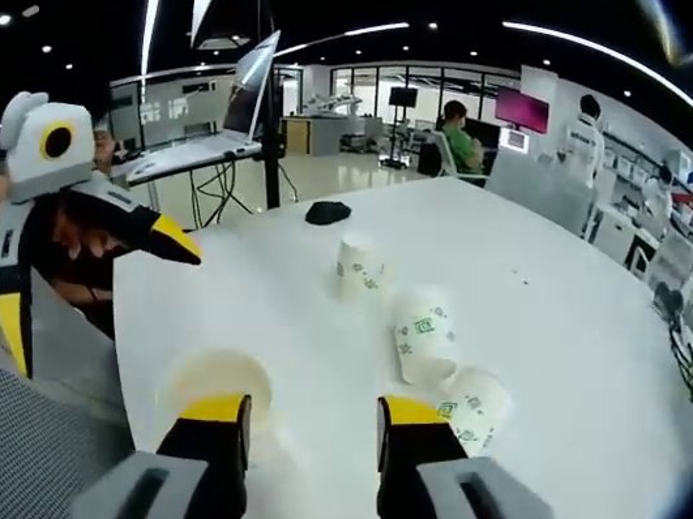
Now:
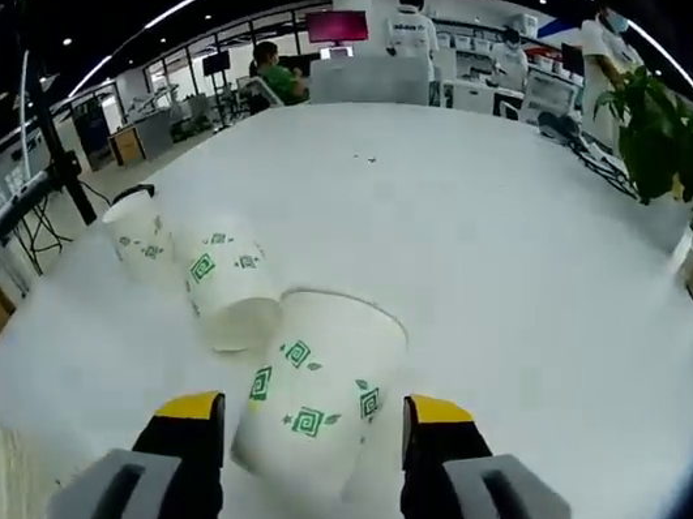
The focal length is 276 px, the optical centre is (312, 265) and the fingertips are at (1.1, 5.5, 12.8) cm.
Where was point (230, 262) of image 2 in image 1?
[443, 332]
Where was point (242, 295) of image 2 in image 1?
[443, 355]
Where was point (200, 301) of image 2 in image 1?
[413, 345]
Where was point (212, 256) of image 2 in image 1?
[433, 322]
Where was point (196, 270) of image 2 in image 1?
[419, 325]
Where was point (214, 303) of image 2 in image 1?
[424, 351]
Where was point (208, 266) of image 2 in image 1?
[429, 327]
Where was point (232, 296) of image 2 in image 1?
[438, 354]
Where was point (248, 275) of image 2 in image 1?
[450, 345]
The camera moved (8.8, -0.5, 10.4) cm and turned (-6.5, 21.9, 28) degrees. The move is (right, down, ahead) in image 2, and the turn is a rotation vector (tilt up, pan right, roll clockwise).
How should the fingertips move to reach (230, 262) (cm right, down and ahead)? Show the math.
Match in image 1: (443, 332)
Lens distortion: too large to triangulate
Depth by eye ≈ 16.3 cm
Right of the camera ≈ -5.0 cm
Down from the camera ≈ -0.2 cm
From the fingertips = (right, down, depth) - fingertips = (-5.0, -0.2, 16.3) - (1.1, 5.5, 12.8) = (-6.1, -5.7, 3.5) cm
Between the fingers? no
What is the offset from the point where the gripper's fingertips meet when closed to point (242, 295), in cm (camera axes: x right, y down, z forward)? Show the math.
Match in image 1: (443, 355)
Lens distortion: too large to triangulate
Depth by eye ≈ 15.2 cm
Right of the camera ≈ -4.0 cm
Down from the camera ≈ 1.7 cm
From the fingertips = (right, down, depth) - fingertips = (-4.0, 1.7, 15.2) - (1.1, 5.5, 12.8) = (-5.1, -3.8, 2.4) cm
Between the fingers? no
